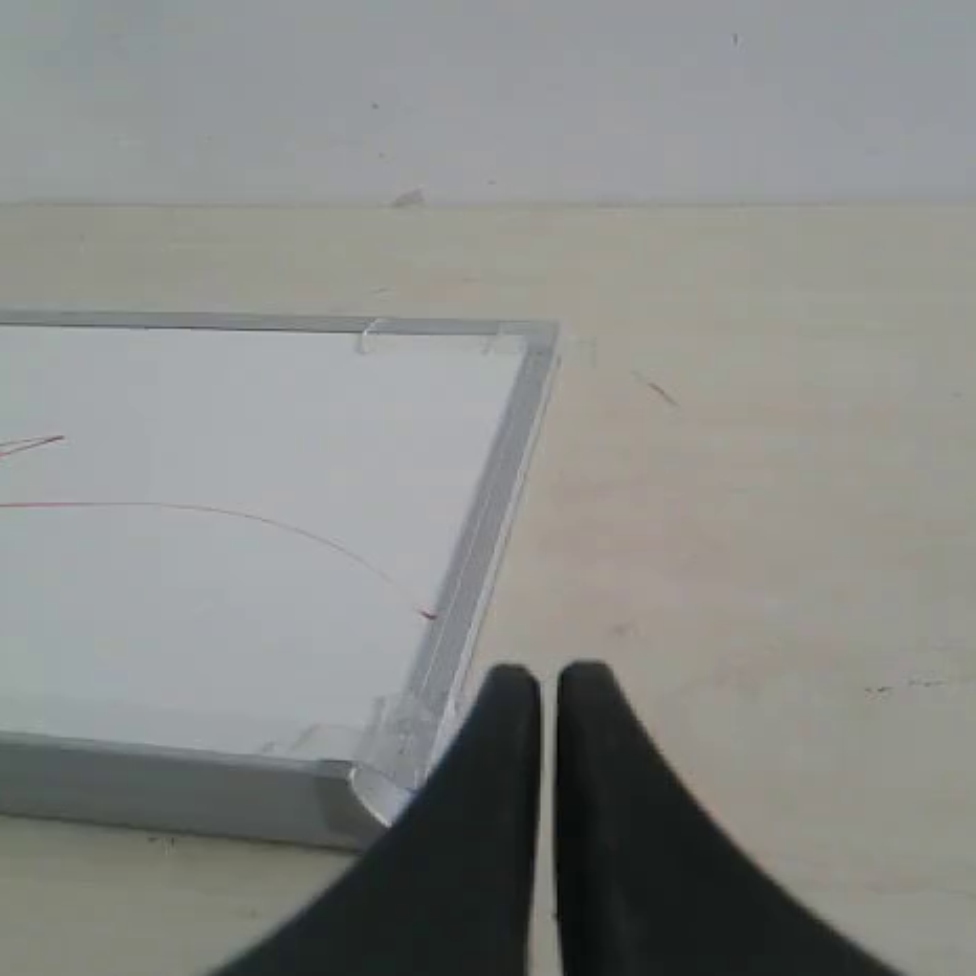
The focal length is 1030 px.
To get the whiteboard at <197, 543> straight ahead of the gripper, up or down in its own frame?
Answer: Move the gripper down.
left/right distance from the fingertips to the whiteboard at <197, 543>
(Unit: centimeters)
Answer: That's 13.6 centimeters to the left.
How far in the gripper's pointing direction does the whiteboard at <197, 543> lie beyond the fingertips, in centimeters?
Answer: 26.4 centimeters or so.
